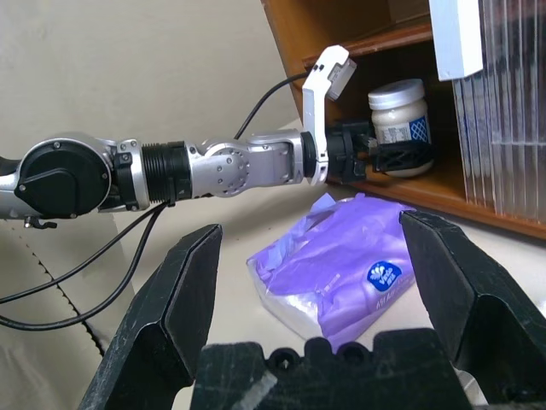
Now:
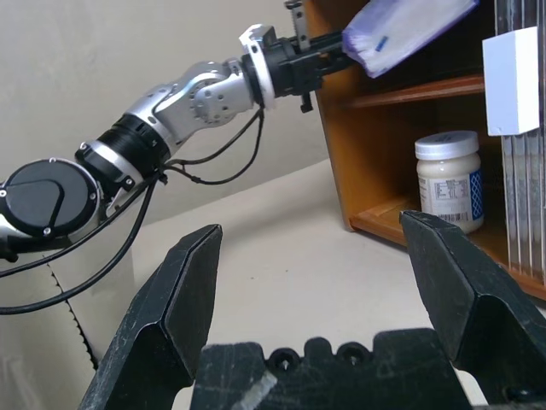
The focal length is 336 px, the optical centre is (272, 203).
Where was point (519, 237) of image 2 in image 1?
[473, 173]
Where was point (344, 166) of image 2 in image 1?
hidden
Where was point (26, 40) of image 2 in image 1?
out of view
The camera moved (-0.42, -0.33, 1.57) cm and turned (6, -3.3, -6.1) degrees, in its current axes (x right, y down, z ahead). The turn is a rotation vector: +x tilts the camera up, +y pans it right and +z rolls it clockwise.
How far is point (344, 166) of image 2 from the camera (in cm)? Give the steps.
In image 1: hidden, so can't triangulate
Depth ≈ 41.8 cm
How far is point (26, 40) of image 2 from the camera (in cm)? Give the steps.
In image 1: out of view, so can't triangulate
Depth ≈ 78.4 cm
